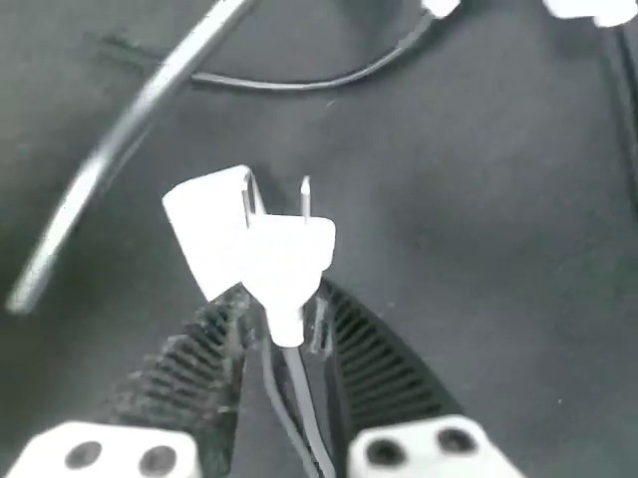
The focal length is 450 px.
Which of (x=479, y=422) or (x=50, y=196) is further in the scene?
(x=479, y=422)

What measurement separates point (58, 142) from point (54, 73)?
0.025 m

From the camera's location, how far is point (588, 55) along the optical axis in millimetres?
161

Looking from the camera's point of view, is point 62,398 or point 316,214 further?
point 62,398

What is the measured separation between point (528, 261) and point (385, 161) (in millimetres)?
75

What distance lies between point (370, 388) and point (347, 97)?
110mm

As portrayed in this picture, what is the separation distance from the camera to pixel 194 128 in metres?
0.171

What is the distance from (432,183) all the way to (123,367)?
0.523 ft

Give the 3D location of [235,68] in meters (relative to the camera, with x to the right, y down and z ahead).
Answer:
(-0.028, -0.059, 0.163)

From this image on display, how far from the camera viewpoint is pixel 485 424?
0.222 m

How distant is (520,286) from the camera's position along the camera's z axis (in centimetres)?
19.4

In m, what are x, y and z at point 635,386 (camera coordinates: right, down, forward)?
(0.151, 0.073, 0.211)

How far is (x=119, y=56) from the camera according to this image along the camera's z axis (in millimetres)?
162

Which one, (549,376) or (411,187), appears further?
(549,376)

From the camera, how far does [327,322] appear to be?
4.58 inches

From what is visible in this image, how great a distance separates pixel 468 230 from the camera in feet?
0.608

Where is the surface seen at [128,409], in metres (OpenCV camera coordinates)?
(-0.034, 0.033, 0.084)

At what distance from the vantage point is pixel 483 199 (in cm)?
18.1

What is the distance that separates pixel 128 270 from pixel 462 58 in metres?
0.155

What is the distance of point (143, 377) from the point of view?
0.093 m

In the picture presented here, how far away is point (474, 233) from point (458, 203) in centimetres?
1.5
